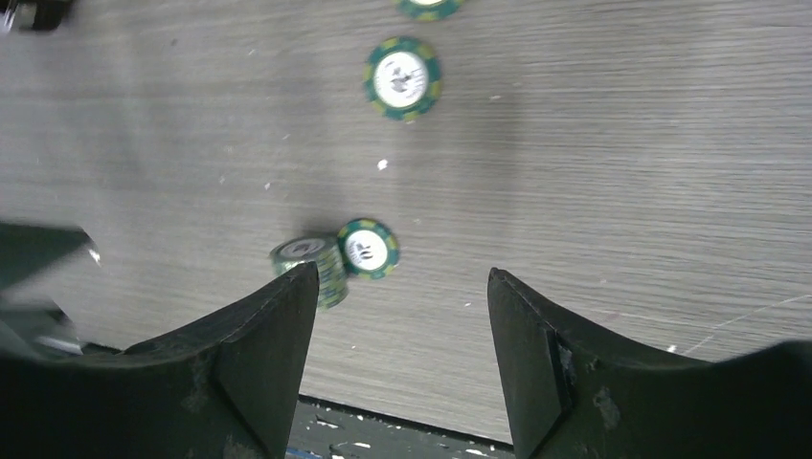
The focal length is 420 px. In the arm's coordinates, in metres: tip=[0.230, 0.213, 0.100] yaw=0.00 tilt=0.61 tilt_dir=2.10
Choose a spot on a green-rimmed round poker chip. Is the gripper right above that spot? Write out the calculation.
Green-rimmed round poker chip: pixel (401, 69)
Spot straight below the gripper: (457, 206)
Gap right in the picture: about -0.030 m
Gap up in the picture: about 0.071 m
Picture right, in the arm's axes = (cos(yaw), sin(yaw)) = (cos(0.00), sin(0.00)) = (1.000, 0.000)
Picture up, in the arm's axes = (-sin(yaw), cos(yaw)) = (0.000, 1.000)
Move = gap right * picture right + gap up * picture up = -0.030 * (1.000, 0.000) + 0.071 * (0.000, 1.000) = (-0.030, 0.071) m
New position = tip + move = (0.230, 0.213) + (-0.030, 0.071) = (0.200, 0.284) m
Distance to move = sqrt((-0.030)^2 + 0.071^2) = 0.077 m
Lined up (within 0.02 m)? 0.077 >= 0.02, so no
